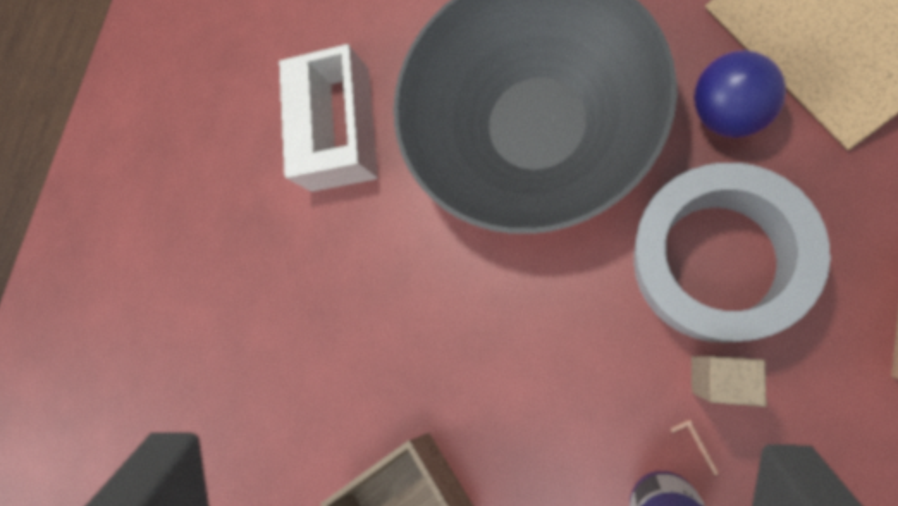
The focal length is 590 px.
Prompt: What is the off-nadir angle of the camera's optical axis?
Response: 18 deg

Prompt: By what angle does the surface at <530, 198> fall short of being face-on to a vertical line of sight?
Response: 40 deg

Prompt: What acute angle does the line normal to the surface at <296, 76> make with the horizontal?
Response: 90 deg

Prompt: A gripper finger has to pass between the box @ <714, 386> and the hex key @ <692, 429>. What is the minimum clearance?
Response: 1.7 centimetres

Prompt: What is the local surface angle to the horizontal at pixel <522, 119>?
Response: 0 deg

